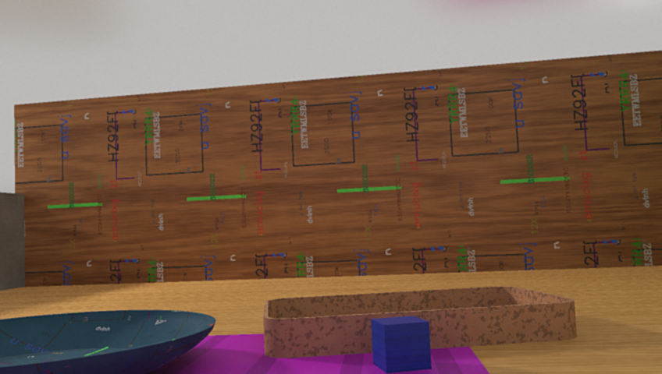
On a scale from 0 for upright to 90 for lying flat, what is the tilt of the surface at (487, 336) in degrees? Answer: 0
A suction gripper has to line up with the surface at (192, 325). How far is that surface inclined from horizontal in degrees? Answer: 44
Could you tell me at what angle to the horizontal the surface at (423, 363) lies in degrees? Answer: 90
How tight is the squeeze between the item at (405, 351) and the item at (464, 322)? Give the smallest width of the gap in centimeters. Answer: 3.1
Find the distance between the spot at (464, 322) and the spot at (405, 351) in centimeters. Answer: 8.0
